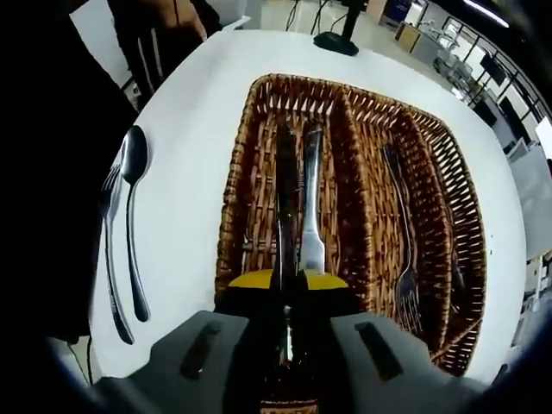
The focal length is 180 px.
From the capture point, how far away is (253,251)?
13.1 cm

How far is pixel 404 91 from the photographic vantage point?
265 mm

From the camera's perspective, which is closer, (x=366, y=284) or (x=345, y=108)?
(x=366, y=284)

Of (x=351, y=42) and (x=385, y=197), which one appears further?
(x=351, y=42)

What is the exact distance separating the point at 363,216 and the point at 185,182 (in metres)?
0.150

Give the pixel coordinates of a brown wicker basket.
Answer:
(358, 129)

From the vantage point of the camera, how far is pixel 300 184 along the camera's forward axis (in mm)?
153

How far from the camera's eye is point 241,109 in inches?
7.58

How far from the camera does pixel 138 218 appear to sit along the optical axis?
0.132 metres

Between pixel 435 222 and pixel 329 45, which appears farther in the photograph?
pixel 329 45

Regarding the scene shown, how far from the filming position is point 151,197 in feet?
0.463

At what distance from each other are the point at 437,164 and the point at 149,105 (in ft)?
1.389

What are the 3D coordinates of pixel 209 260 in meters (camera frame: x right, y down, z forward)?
(-0.060, 0.053, 0.127)

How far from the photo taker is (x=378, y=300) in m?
0.118

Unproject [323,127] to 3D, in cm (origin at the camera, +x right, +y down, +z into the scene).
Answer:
(4.1, -7.0, 18.4)

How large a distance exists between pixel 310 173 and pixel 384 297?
127 mm

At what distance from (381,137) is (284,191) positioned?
0.141m

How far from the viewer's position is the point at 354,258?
11.2 cm

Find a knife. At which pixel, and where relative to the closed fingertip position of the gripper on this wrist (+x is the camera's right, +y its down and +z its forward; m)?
[285, 185], offset (-0.012, -0.060, 0.016)
